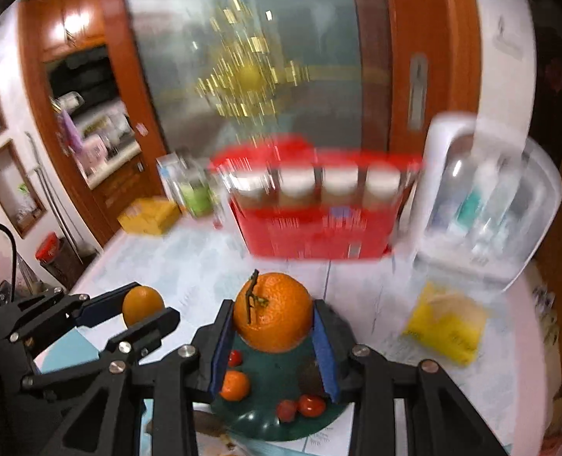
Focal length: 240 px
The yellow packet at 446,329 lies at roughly 26.0 cm from the camera.
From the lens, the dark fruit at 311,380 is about 25.3 cm away.
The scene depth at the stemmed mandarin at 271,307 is 9.9 cm.
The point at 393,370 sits 6.9 cm from the camera.
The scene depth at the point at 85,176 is 104.5 cm.
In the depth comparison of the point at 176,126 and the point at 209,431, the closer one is the point at 209,431.
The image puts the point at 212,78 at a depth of 46.5 cm.
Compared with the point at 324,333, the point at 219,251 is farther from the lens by 42.4 cm.
